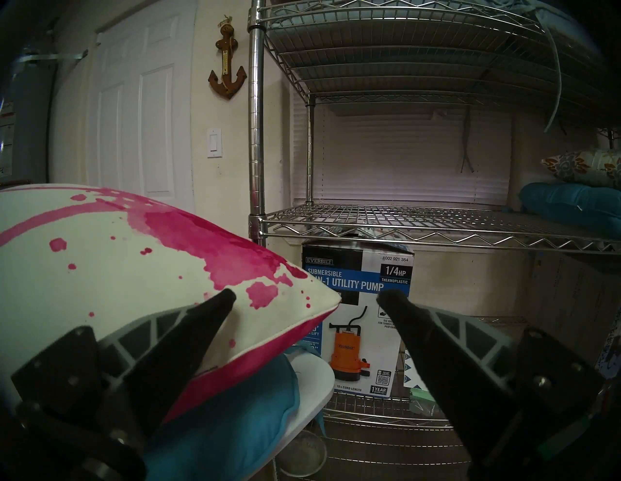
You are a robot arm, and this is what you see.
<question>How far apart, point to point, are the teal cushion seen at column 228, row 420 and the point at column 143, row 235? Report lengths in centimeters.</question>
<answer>I get 14.8 centimeters.</answer>
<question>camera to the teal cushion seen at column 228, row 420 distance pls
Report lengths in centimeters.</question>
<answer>Roughly 16.1 centimeters from the viewpoint.</answer>
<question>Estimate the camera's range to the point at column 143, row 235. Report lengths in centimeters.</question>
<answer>Somewhere near 12.5 centimeters.</answer>
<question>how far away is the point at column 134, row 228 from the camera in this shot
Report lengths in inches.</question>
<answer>The point at column 134, row 228 sits about 5.0 inches away.</answer>
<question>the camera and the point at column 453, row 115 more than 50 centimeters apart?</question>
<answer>Yes</answer>
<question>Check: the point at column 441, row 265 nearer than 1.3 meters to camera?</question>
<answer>Yes</answer>
